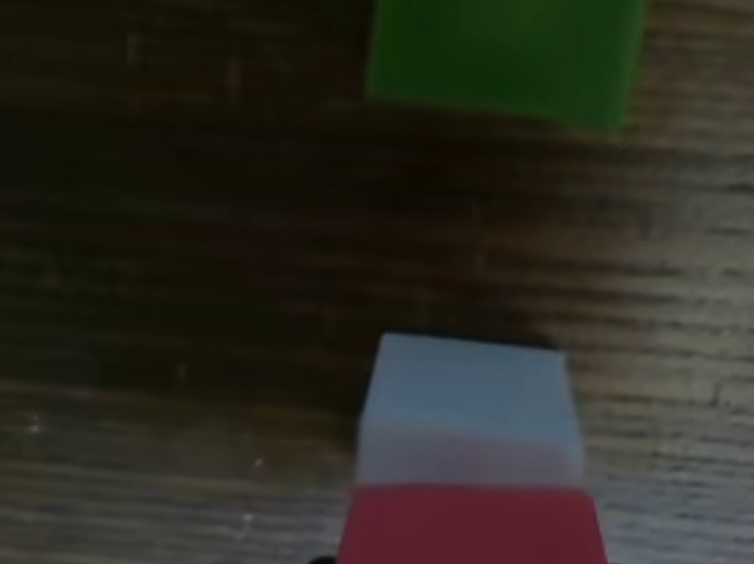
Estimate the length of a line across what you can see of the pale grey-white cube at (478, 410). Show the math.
Actual span ≈ 2.5 cm
Opposite edges: (365, 409), (574, 412)
Apparent span = √((574 − 365)² + (412 − 409)²) = 209 px
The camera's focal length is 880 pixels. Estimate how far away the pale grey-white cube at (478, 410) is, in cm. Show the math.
Depth = focal length × actual span / apparent span = 880 × 2.5 / 209 = 10.5 cm
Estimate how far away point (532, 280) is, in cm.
12.1
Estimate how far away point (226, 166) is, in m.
0.12
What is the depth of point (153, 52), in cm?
11.1
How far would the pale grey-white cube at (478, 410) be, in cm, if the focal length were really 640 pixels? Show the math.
Depth = focal length × actual span / apparent span = 640 × 2.5 / 209 = 7.7 cm
